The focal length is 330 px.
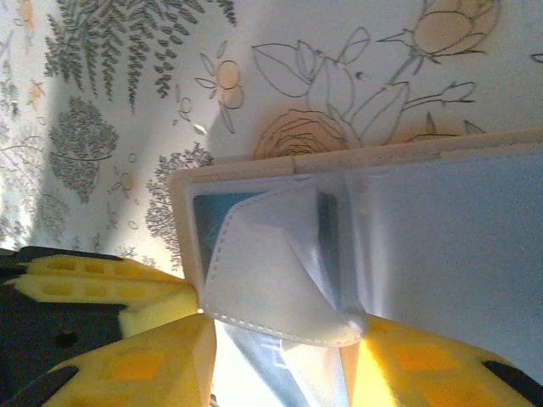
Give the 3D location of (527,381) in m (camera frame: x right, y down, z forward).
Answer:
(0.045, 0.031, 0.058)

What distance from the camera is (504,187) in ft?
0.25

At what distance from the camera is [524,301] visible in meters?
0.08

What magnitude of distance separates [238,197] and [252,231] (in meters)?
0.02

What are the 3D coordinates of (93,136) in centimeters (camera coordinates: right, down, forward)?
(-9.6, -3.5, 17.5)

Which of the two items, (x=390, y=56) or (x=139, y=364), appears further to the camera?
(x=390, y=56)

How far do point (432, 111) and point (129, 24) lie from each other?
0.429 feet

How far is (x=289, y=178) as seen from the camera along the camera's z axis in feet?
0.36

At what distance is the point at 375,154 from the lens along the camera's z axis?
0.10m

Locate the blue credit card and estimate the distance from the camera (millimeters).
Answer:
[213, 222], 126 millimeters

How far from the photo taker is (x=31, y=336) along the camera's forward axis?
96 millimetres

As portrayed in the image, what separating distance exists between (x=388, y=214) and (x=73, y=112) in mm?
176

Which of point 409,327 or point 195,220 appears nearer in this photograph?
point 409,327

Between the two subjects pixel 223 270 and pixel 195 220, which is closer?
pixel 223 270

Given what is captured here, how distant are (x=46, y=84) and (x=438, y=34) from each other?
8.18 inches

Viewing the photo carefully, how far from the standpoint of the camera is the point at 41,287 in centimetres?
10.9

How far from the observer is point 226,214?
12.0cm

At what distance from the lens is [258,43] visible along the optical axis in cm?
11.1
